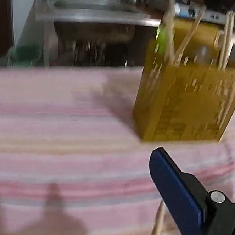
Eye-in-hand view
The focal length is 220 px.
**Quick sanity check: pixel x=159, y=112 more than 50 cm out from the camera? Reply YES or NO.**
NO

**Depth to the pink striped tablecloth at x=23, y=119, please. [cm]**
About 30.2 cm

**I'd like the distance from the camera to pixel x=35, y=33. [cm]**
About 137.7 cm

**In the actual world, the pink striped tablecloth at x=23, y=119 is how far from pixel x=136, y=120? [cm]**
About 17.5 cm

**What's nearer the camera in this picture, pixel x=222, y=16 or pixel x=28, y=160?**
Pixel x=28, y=160

